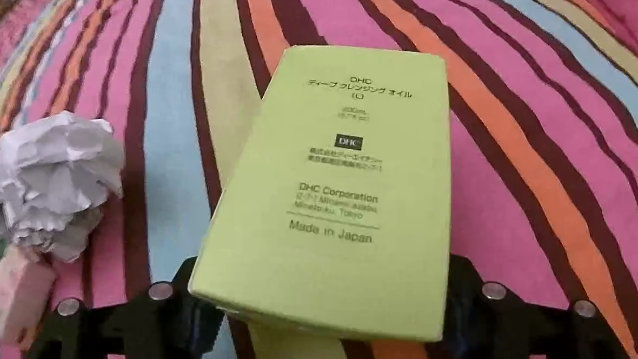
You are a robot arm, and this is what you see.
Prompt: I'm about to grab the lime-green DHC carton @ 343,188. How wide is it? Report lengths in meters.
Response: Around 0.058 metres

Prompt: i need the depth for the lime-green DHC carton @ 343,188
Report lengths in meters.
Response: Around 0.082 metres

